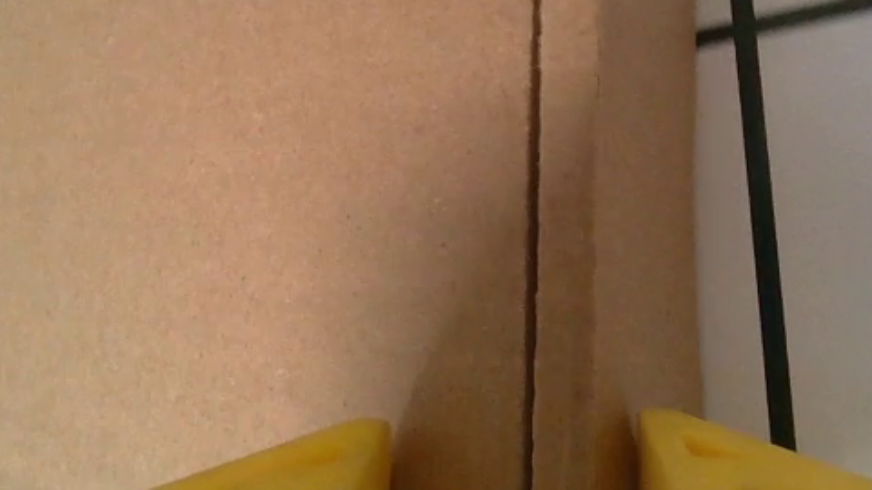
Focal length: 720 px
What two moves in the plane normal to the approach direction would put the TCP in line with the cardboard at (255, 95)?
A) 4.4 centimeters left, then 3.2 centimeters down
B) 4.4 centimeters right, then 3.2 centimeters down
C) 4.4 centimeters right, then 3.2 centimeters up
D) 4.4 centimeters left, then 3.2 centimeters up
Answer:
D
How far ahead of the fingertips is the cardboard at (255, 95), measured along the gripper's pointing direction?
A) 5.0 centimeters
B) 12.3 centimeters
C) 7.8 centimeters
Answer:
A
